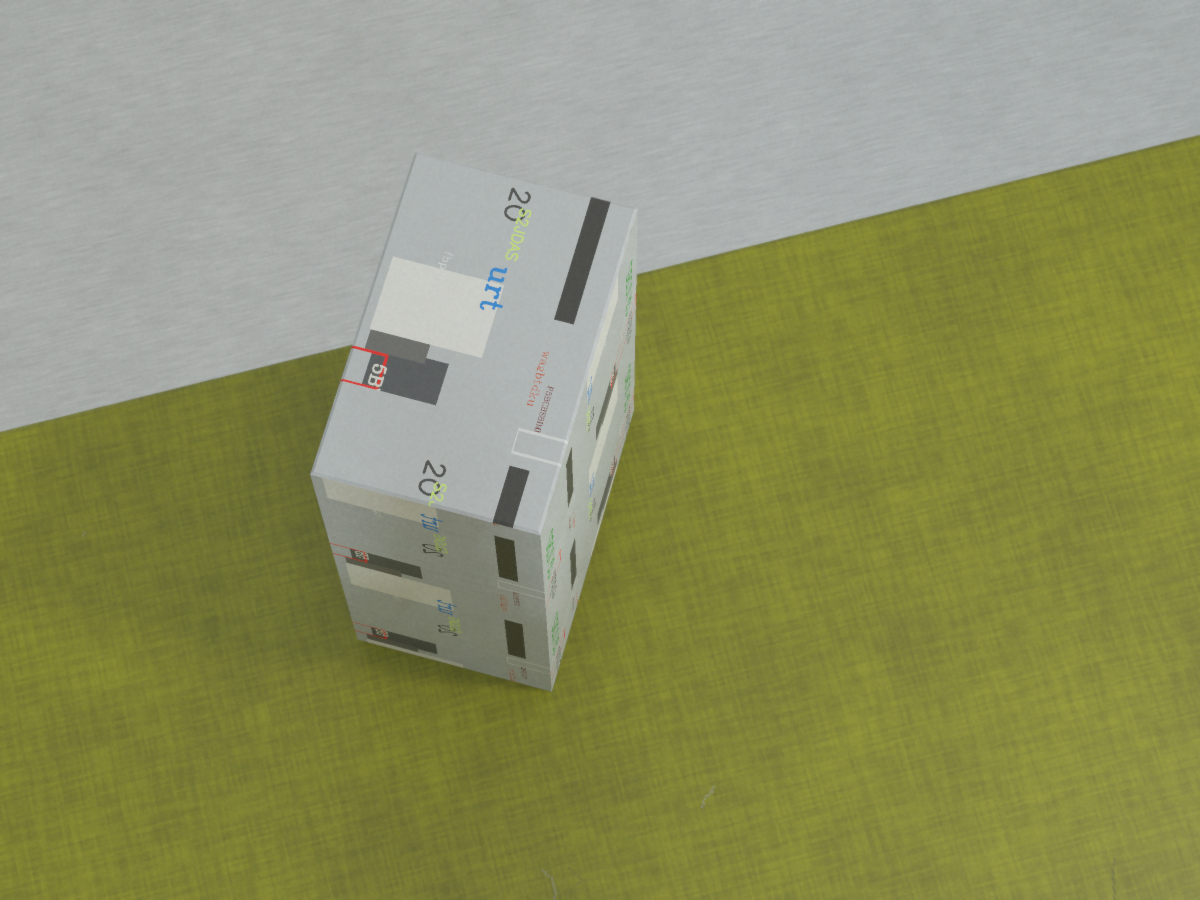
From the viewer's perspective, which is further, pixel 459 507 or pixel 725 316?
pixel 725 316

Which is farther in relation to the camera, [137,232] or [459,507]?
[137,232]

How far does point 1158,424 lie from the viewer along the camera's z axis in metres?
0.951

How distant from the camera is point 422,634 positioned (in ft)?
2.961

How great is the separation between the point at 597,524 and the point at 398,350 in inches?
6.06

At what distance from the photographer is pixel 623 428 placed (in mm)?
934

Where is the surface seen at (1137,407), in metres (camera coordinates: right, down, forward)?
(0.164, -0.013, 0.953)

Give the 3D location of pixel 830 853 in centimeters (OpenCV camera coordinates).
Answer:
(6.7, 11.8, 90.9)

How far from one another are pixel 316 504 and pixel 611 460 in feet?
0.305

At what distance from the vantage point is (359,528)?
0.817m

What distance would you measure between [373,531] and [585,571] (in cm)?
12.9

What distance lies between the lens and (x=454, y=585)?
844 millimetres

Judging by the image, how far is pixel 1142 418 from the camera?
37.48 inches

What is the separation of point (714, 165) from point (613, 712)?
3.677ft

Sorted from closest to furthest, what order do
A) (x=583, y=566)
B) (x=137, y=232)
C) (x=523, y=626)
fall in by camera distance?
(x=523, y=626), (x=583, y=566), (x=137, y=232)

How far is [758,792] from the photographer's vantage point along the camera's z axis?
3.000 feet

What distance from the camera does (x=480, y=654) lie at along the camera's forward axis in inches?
35.66
